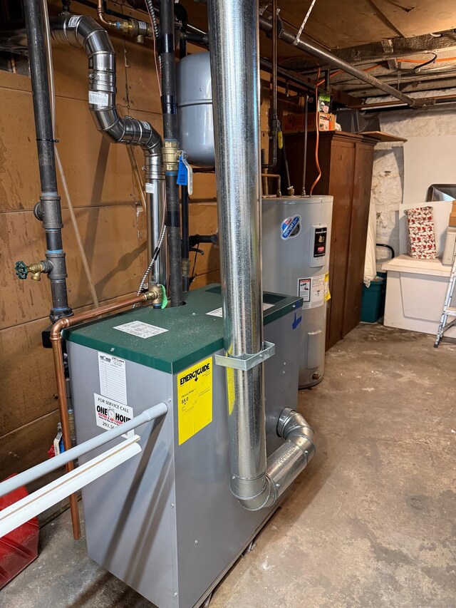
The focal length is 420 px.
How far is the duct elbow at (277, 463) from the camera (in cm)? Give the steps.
Edges: (306, 421), (241, 505)
True size ≈ 36.6 cm
Size in the image = √((306 − 241)² + (505 − 421)²) = 106 px
Distance from the camera = focal length × true size / size in the image = 420 × 36.6 / 106 = 145.0 cm
